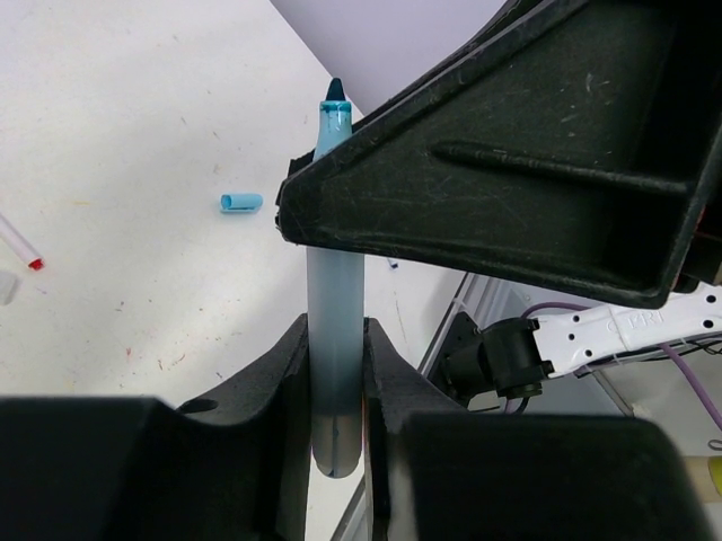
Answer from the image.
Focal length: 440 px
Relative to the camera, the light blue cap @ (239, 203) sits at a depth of 46.2 centimeters.
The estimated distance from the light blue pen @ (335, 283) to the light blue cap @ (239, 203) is 38.5 centimeters.
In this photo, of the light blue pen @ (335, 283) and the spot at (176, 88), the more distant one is the spot at (176, 88).
